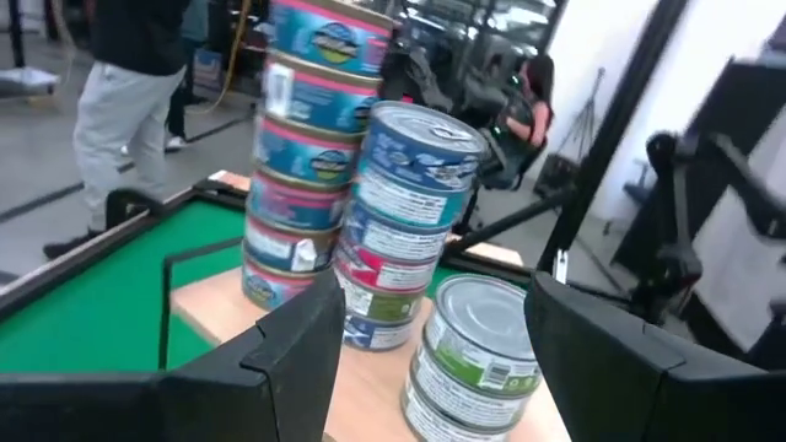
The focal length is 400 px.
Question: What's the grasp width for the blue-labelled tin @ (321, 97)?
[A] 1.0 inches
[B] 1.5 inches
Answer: B

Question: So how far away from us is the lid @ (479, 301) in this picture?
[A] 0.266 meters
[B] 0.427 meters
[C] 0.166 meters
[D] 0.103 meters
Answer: A

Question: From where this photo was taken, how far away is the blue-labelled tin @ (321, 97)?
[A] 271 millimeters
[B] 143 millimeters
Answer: A

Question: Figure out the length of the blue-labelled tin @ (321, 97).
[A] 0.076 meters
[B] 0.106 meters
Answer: A

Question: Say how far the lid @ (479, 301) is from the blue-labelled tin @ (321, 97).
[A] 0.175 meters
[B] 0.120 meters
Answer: A

